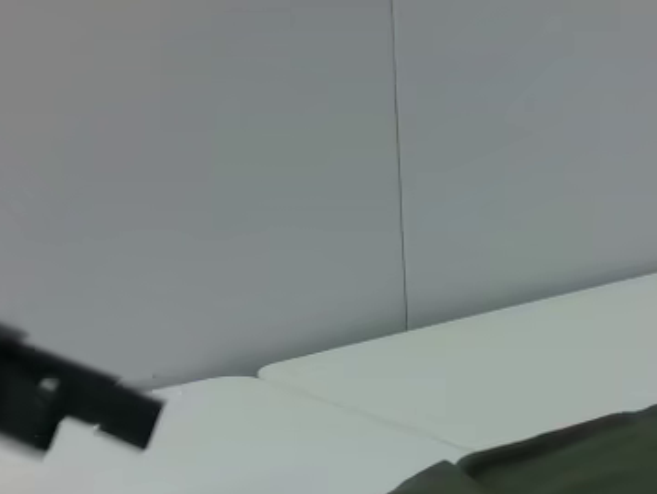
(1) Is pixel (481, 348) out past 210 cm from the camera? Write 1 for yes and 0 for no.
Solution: 0
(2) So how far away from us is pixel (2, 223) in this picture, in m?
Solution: 0.804
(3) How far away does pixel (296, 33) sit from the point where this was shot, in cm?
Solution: 93.0
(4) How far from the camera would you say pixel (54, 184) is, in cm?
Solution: 82.3
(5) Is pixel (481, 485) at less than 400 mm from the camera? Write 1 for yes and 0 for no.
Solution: 0
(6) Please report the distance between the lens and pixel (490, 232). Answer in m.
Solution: 1.077
